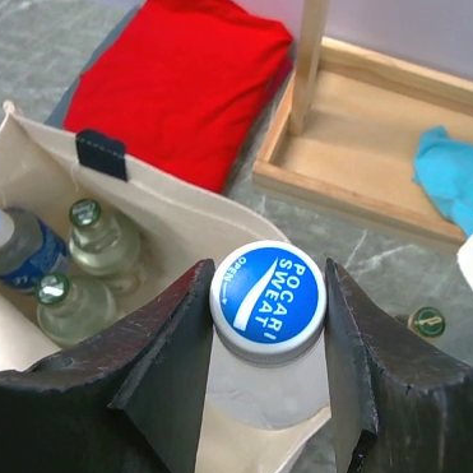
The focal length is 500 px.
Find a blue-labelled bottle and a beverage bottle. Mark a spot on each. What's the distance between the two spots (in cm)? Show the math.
Blue-labelled bottle: at (267, 300), depth ≈ 12.7 cm
Beverage bottle: at (14, 246), depth ≈ 40.0 cm
Difference across the image ≈ 21.4 cm
Depth difference = 40.0 - 12.7 = 27.3 cm
Total distance = √(difference across the image² + depth difference²) = √(21.4² + 27.3²) = 34.7 cm
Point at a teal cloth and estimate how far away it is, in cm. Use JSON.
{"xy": [462, 176], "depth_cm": 63.5}
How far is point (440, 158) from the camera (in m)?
0.647
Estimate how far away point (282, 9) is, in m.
0.682
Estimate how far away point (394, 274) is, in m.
0.606
